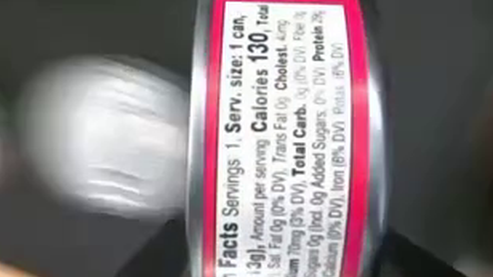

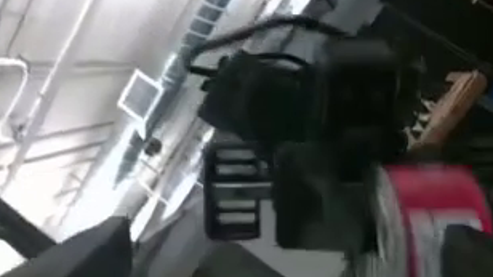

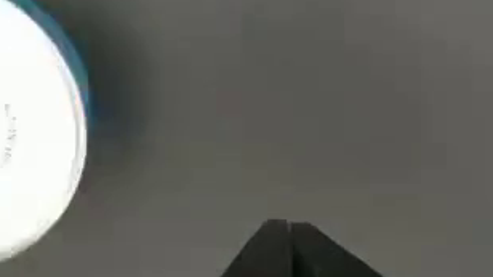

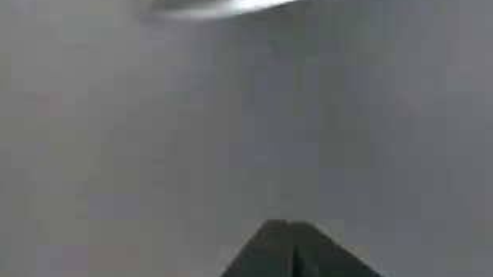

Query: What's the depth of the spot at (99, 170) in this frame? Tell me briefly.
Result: 0.147m or so.
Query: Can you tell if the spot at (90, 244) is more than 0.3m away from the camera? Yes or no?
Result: no
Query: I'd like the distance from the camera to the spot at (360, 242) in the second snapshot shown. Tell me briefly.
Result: Close to 0.223m.
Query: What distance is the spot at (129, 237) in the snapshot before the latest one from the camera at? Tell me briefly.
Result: 0.189m or so.
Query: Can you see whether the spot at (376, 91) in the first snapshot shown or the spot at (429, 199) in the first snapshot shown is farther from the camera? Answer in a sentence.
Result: I'd go with the spot at (429, 199) in the first snapshot shown.
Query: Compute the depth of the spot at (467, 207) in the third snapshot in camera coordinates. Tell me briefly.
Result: Looks like 0.170m.
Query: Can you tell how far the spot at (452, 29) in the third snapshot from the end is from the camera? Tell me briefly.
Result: Around 4.083m.
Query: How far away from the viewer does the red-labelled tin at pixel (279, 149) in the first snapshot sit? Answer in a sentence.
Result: The red-labelled tin at pixel (279, 149) in the first snapshot sits about 0.082m away.
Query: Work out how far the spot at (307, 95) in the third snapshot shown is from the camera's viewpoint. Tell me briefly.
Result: Maybe 0.165m.
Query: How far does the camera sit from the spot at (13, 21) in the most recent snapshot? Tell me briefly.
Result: Roughly 0.141m from the viewpoint.
